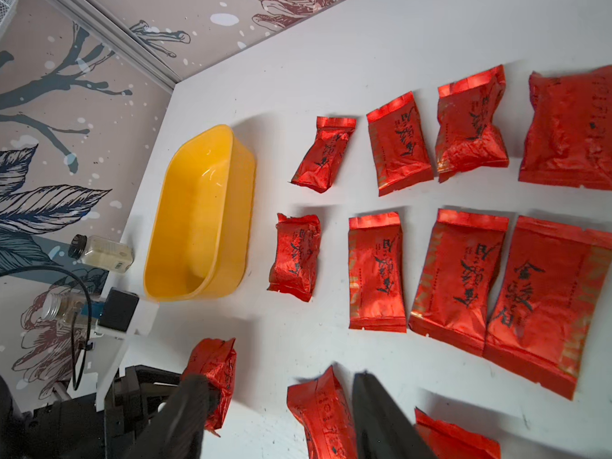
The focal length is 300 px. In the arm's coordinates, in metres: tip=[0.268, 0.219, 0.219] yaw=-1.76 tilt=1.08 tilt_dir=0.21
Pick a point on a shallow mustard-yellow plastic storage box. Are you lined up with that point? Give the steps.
Shallow mustard-yellow plastic storage box: pixel (198, 247)
Where the gripper would land if lowered vertically: (432, 389)
Error right in the picture: about -0.314 m
Error up in the picture: about 0.189 m
Picture right, in the arm's axes = (cos(yaw), sin(yaw)) = (cos(-1.76), sin(-1.76)) = (-0.188, -0.982)
Picture up, in the arm's axes = (-sin(yaw), cos(yaw)) = (0.982, -0.188)
Move = error right * picture right + error up * picture up = -0.314 * (-0.188, -0.982) + 0.189 * (0.982, -0.188) = (0.245, 0.273) m
Target = tip + move = (0.268, 0.219) + (0.245, 0.273) = (0.513, 0.492) m
Distance to move = sqrt(0.245^2 + 0.273^2) = 0.367 m
Lined up (within 0.02 m)? 0.367 >= 0.02, so no
